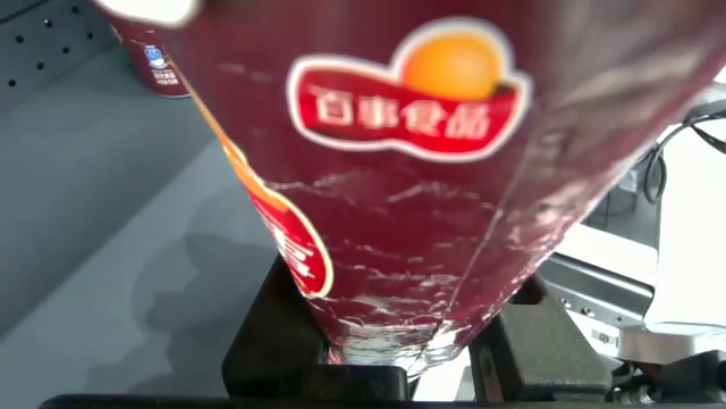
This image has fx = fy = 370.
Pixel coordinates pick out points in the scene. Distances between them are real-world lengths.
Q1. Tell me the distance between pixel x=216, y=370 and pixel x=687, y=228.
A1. ~51.3 cm

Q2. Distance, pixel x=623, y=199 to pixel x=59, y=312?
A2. It's about 56.5 cm.

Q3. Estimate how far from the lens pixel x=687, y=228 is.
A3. Maybe 42.4 cm.

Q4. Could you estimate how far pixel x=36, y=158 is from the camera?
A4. It's about 28.1 cm away.

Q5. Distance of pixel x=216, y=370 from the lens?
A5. Roughly 21.5 cm.

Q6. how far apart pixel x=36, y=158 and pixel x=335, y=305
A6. Roughly 33.1 cm in a straight line.

